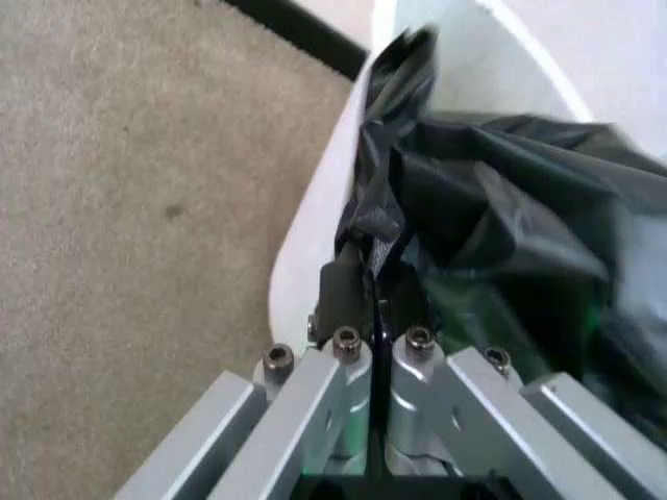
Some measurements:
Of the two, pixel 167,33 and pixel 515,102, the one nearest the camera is pixel 515,102.
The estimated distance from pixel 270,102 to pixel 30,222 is thirty-one centimetres.
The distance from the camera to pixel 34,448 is twenty-six centimetres.
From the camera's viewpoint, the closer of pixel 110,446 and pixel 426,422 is pixel 426,422.
